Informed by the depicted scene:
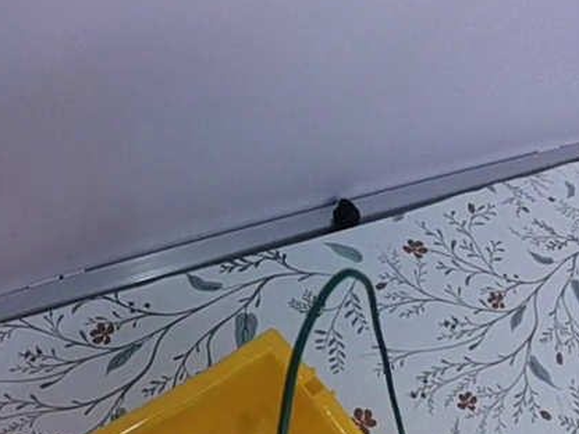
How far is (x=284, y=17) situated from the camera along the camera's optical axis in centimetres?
24.8

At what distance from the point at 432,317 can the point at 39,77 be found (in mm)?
290

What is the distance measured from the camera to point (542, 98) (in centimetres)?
41.6

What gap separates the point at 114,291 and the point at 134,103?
132 mm

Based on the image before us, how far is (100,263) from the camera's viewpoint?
33.2 centimetres

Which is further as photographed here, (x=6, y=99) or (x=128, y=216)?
(x=128, y=216)

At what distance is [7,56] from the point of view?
0.631 ft

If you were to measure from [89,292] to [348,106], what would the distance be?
22.2cm

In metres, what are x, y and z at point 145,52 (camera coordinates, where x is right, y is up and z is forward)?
(-0.074, 0.086, 0.229)

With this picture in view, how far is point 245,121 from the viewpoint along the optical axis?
29.5 cm

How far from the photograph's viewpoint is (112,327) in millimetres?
288

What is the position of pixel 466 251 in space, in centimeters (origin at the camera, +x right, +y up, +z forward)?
(14.3, -2.6, 36.5)

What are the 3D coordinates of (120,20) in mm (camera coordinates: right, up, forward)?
(-81, 97, 209)

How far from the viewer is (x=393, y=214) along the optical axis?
15.35 inches

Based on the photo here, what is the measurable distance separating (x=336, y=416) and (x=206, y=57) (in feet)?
0.636

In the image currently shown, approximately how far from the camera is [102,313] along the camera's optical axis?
294 mm

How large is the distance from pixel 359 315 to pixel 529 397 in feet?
0.449

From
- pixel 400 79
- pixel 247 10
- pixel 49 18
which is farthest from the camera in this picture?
pixel 400 79

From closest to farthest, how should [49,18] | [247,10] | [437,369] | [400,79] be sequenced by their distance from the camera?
[49,18], [247,10], [437,369], [400,79]

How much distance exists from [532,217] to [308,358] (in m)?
0.257

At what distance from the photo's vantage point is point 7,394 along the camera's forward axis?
0.807ft

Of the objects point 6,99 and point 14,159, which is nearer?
point 6,99

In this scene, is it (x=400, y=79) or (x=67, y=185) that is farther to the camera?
(x=400, y=79)
